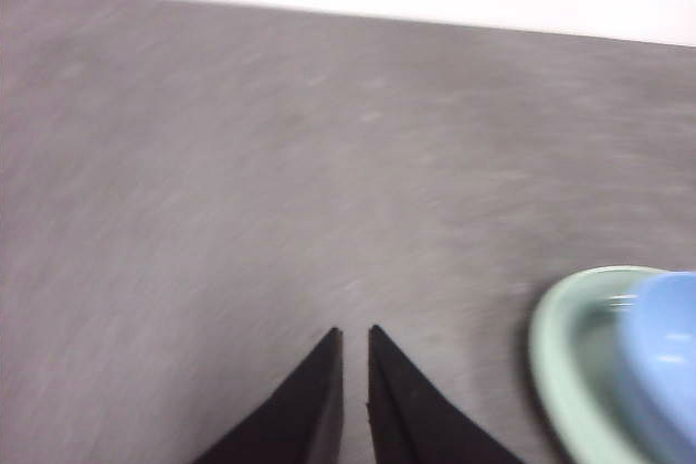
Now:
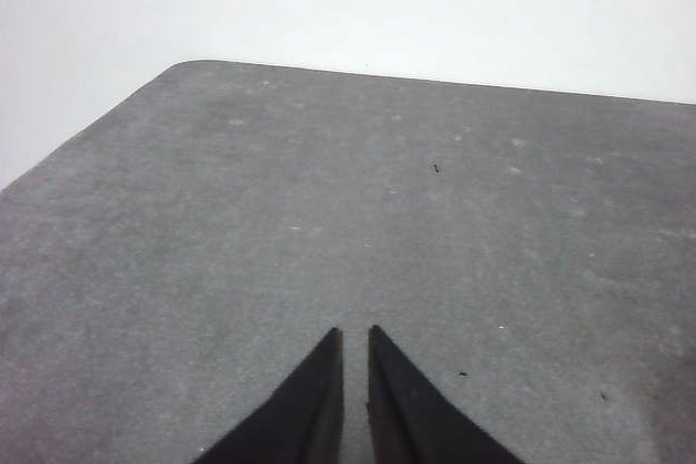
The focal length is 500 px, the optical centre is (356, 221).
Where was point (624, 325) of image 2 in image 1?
[456, 271]
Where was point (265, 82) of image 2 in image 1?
[101, 14]
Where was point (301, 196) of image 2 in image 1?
[154, 162]
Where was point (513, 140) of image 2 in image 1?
[371, 81]
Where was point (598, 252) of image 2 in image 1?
[440, 200]
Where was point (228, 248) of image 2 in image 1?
[76, 233]
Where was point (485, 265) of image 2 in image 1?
[341, 225]
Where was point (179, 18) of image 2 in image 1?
out of view
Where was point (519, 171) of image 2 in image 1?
[376, 118]
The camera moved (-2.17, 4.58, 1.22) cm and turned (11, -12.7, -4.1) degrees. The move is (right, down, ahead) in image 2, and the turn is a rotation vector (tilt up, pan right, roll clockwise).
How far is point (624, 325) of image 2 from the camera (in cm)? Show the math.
In image 1: (456, 271)
Lens distortion: small
Without the rotation = (456, 271) rotated by (-11, 12.7, 4.1) degrees = (578, 391)
Disparity in y = 391 - 325 = 66 px
Pixels from centre = 391 - 221 = 170 px
Depth = (focal length · move down - pixels from centre · move ahead) / disparity = (500 · 4.58 - 170 · 1.22) / 66 = (2290 - 207.4) / 66 = 2082.6 / 66 = 31.6 cm
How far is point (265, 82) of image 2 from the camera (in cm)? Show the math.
In image 1: (101, 14)
Lens distortion: small
Without the rotation = (101, 14) rotated by (-11, 12.7, 4.1) degrees = (248, 119)
Disparity in y = 119 - 82 = 37 px
Pixels from centre = 119 - 221 = -102 px
Depth = (focal length · move down - pixels from centre · move ahead) / disparity = (500 · 4.58 - (-102) · 1.22) / 37 = (2290 - (-124.44)) / 37 = 2414.44 / 37 = 65.3 cm
